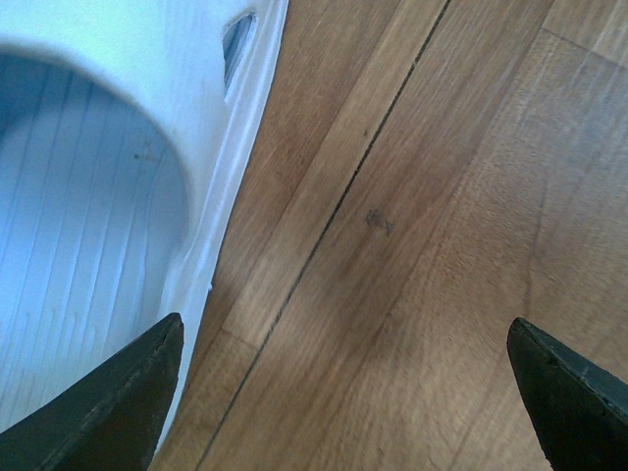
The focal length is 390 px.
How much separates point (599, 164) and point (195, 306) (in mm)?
160

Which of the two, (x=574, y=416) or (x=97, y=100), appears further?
(x=97, y=100)

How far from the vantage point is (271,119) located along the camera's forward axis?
0.144 m

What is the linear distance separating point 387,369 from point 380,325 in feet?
0.052

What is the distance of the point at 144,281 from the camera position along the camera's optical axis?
0.442 ft

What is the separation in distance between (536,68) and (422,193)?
0.068m

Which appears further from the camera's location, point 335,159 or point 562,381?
point 335,159

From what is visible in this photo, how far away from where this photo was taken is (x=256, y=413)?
0.139m

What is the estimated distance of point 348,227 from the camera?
143 mm

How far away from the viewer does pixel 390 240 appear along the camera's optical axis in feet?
0.469

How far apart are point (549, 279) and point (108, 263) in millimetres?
158

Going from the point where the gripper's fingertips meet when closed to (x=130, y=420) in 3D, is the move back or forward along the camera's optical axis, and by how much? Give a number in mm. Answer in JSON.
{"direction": "back", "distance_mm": 26}

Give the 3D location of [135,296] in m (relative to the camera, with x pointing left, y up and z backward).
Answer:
(0.061, -0.020, -0.134)

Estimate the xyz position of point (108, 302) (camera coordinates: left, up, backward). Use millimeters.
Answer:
(71, -21, -134)

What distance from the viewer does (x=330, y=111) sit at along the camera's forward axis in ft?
0.478

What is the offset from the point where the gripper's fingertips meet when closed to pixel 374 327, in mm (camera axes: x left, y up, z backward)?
(-14, -9, -41)

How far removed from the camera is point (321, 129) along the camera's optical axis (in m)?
0.145

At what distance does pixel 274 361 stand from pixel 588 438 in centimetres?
9.4

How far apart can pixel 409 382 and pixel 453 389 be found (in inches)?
0.64

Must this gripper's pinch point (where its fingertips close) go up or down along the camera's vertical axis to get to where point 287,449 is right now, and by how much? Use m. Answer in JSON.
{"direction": "down", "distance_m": 0.052}

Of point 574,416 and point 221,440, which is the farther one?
point 221,440

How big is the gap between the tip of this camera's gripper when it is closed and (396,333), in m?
0.047

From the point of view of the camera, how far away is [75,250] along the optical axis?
0.440 feet

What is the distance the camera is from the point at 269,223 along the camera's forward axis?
142 millimetres

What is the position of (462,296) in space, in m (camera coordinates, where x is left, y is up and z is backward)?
(-0.054, -0.021, -0.142)
